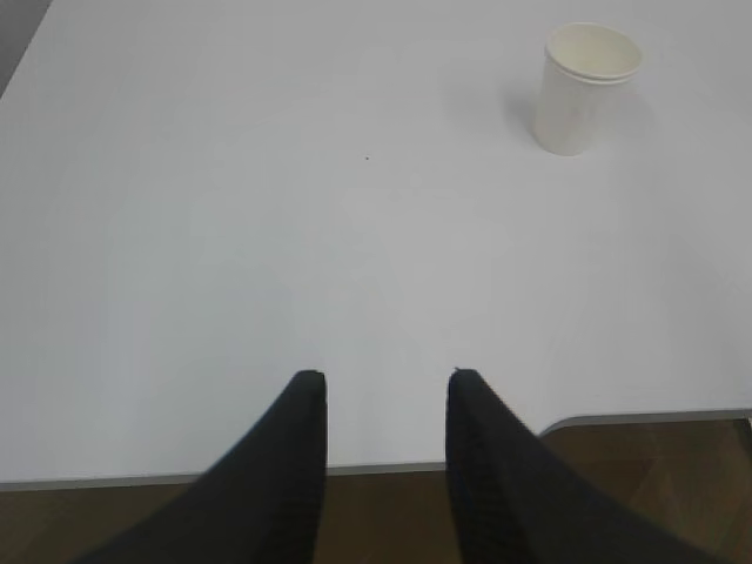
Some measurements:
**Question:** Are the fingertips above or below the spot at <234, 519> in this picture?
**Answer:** Above.

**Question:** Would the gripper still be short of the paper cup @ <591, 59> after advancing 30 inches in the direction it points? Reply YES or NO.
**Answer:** NO.

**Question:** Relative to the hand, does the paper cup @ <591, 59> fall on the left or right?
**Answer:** Right.

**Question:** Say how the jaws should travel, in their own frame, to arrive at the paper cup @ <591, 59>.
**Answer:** Right 6.7 inches / up 2.2 inches / forward 15.8 inches.

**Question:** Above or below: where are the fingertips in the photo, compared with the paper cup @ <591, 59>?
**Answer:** Below.

